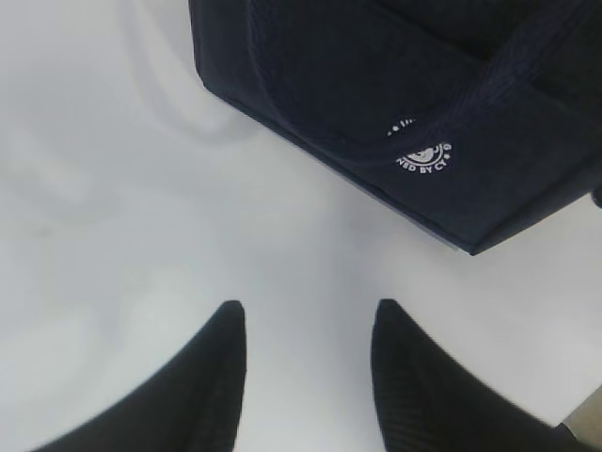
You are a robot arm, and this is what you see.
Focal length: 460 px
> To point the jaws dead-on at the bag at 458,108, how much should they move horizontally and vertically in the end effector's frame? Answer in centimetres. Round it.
Right: 6 cm, then up: 5 cm
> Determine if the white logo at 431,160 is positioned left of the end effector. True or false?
False
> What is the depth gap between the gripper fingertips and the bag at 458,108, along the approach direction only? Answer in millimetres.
Roughly 88 mm
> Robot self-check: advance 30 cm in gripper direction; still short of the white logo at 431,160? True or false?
False
